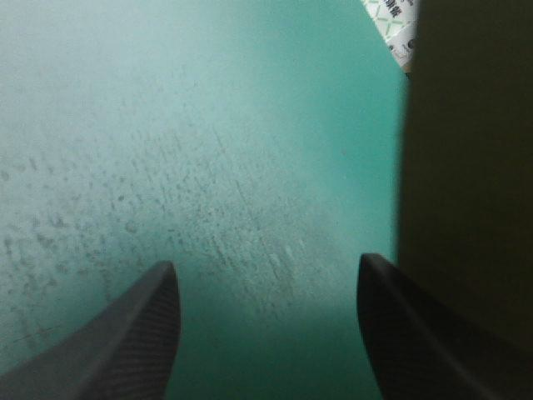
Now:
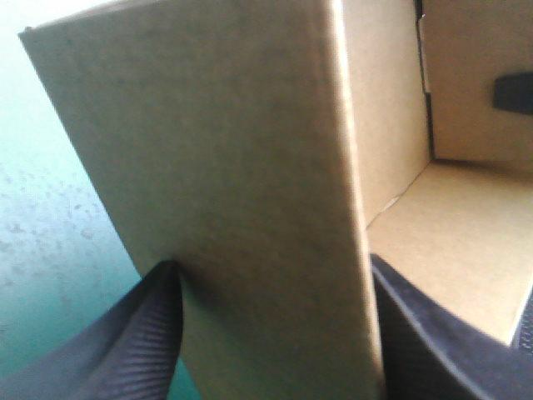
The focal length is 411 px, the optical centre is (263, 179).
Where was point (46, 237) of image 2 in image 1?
[91, 231]
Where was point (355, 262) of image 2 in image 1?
moved
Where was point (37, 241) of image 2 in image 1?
[82, 234]
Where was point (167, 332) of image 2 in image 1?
on the gripper
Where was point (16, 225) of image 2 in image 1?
[60, 218]
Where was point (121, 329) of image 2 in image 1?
on the gripper
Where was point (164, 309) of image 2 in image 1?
on the gripper
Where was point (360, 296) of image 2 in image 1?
moved
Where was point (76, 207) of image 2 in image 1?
[120, 198]
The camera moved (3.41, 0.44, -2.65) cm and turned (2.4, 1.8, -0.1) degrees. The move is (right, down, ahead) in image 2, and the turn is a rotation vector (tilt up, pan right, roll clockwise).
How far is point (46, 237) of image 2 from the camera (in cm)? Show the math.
Match in image 1: (91, 231)
Lens distortion: small
Corrected for the turn = (91, 231) rotated by (-2.4, -1.8, 0.1) degrees = (74, 249)
Disparity in x = 74 − 46 = 28 px
Pixels from centre = 74 − 263 = -189 px
Depth = (focal length × move right − pixels from centre × move ahead) / disparity = (411 × 3.41 − (-189) × (-2.65)) / 28 = (1401.51 − 500.85) / 28 = 900.66 / 28 = 32.2 cm
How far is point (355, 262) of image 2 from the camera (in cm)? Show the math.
Match in image 1: it moved, so can't triangulate
Depth ≈ 7.3 cm
